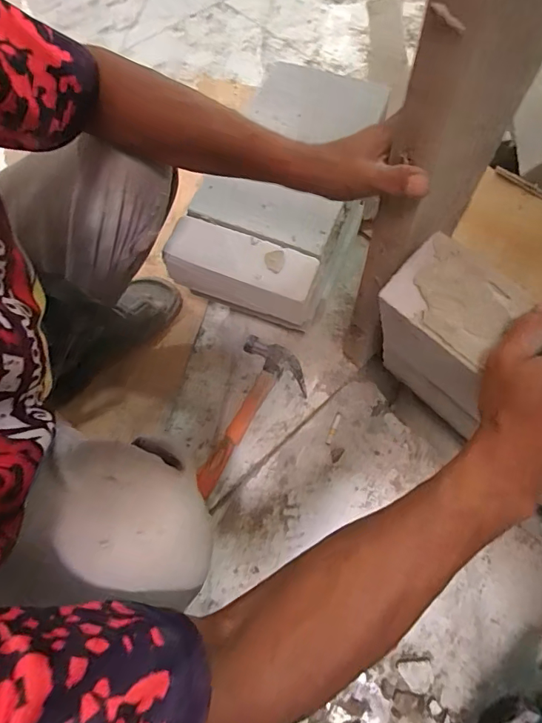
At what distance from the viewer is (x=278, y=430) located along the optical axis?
70.4 cm

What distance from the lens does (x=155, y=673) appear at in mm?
258

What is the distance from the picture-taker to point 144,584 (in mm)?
310

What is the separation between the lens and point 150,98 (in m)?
0.36

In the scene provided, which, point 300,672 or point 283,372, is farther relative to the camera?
point 283,372

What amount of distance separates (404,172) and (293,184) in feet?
0.38

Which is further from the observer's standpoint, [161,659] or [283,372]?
[283,372]

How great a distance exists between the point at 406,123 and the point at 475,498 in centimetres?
25.0

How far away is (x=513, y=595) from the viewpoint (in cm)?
60.6

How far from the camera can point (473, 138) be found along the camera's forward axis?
0.924 feet

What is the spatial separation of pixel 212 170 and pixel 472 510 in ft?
1.14

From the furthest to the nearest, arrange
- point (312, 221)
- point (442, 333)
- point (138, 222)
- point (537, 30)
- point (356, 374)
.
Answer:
point (356, 374) → point (312, 221) → point (138, 222) → point (442, 333) → point (537, 30)

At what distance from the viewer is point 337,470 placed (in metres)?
0.68

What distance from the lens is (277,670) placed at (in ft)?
0.93

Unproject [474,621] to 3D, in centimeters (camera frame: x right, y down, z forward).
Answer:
(26.4, 32.7, 59.6)

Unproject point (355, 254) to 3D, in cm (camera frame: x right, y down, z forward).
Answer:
(15.4, -19.8, 77.2)

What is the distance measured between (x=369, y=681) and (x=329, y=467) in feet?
0.82

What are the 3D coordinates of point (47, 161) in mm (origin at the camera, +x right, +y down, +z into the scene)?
(-218, -197, 423)

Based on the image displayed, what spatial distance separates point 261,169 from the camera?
14.58 inches

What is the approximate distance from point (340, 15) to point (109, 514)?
4.094 ft

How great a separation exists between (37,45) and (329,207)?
1.199 feet

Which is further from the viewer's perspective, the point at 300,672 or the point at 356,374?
the point at 356,374

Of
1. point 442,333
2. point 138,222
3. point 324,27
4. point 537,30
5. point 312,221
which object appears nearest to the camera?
point 537,30
